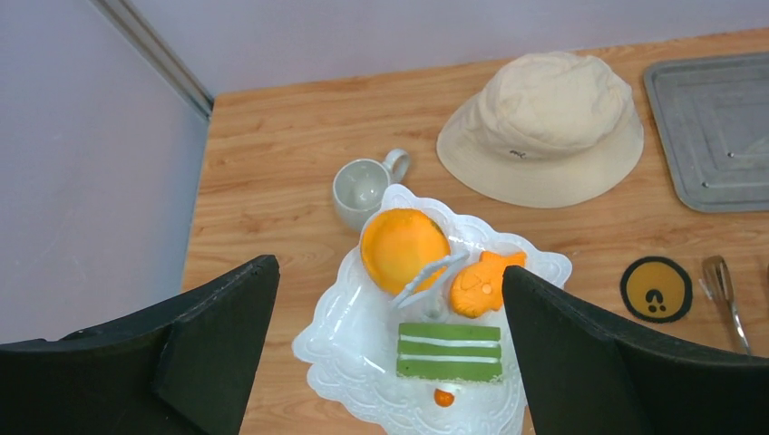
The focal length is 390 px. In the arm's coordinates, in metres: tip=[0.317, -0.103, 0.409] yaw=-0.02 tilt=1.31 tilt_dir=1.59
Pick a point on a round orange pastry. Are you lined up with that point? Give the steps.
Round orange pastry: pixel (404, 242)
Spot straight below the gripper: (416, 326)
Error right in the image ~ -0.006 m
Error up in the image ~ 0.053 m
Image right, in the arm's axes = (cos(yaw), sin(yaw)) = (cos(-0.02), sin(-0.02)) = (1.000, -0.020)
Image up, in the arm's axes = (-sin(yaw), cos(yaw)) = (0.020, 1.000)
Move = error right * image right + error up * image up = -0.006 * (1.000, -0.020) + 0.053 * (0.020, 1.000) = (-0.005, 0.053) m
Goal = tip + move = (0.317, -0.103) + (-0.005, 0.053) = (0.312, -0.050) m
Distance to move = sqrt((-0.005)**2 + 0.053**2) = 0.053 m
Lined up (within 0.02 m)? 0.053 >= 0.02, so no
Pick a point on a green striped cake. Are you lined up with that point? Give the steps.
Green striped cake: pixel (447, 352)
Spot straight below the gripper: (416, 326)
Error right in the image ~ 0.019 m
Error up in the image ~ -0.017 m
Image right, in the arm's axes = (cos(yaw), sin(yaw)) = (cos(-0.02), sin(-0.02)) = (1.000, -0.020)
Image up, in the arm's axes = (-sin(yaw), cos(yaw)) = (0.020, 1.000)
Move = error right * image right + error up * image up = 0.019 * (1.000, -0.020) + (-0.017) * (0.020, 1.000) = (0.019, -0.017) m
Goal = tip + move = (0.317, -0.103) + (0.019, -0.017) = (0.336, -0.120) m
Distance to move = sqrt(0.019**2 + (-0.017)**2) = 0.025 m
Lined up (within 0.02 m)? 0.025 >= 0.02, so no
